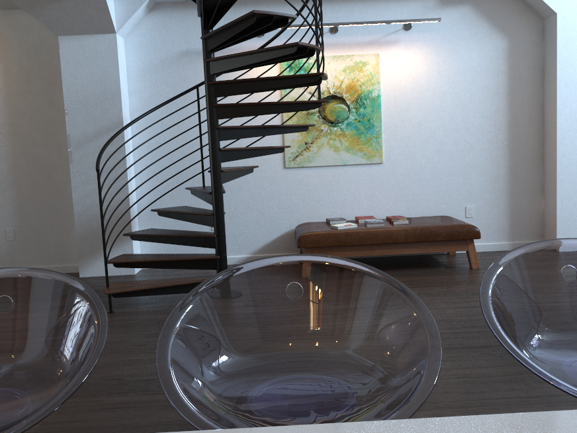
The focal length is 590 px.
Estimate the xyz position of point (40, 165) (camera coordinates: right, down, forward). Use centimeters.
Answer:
(-275, -57, 652)

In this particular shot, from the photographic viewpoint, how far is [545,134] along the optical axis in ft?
21.4

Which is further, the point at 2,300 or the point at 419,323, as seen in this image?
the point at 2,300

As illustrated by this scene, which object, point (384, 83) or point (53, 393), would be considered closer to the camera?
point (53, 393)

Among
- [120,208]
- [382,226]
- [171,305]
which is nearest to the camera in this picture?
[171,305]

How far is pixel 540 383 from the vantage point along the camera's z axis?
3018 mm

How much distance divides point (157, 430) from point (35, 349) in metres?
1.57

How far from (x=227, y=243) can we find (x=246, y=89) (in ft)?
7.36

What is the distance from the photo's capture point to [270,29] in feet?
14.6

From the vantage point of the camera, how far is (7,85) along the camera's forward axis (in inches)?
253

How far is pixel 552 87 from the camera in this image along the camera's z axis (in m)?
6.30

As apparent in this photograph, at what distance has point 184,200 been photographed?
259 inches

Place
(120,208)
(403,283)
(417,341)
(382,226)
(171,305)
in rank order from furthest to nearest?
(120,208) → (382,226) → (403,283) → (171,305) → (417,341)

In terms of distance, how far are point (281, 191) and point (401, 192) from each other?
1350 millimetres

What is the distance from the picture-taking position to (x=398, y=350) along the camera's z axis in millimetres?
1166

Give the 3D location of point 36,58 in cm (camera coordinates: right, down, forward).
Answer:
(-274, -171, 639)

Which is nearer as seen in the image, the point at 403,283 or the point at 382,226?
the point at 403,283

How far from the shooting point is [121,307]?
4.98m

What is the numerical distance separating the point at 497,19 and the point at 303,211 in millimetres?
2993

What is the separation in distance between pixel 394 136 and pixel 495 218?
1498 mm

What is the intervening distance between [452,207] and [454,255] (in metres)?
0.54

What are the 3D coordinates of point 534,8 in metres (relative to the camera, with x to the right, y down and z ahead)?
(2.68, -2.26, 6.37)

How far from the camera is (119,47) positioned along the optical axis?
243 inches
